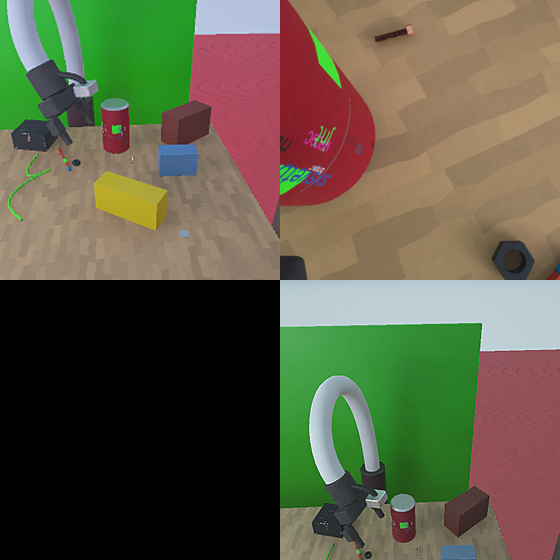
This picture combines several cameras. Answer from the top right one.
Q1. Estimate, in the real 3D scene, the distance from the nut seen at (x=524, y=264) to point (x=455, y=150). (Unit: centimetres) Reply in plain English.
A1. It comes to 6.2 centimetres.

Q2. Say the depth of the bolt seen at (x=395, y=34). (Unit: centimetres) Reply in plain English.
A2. 17.4 centimetres or so.

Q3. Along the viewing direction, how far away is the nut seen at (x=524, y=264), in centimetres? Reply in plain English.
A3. I'd estimate 14.5 centimetres.

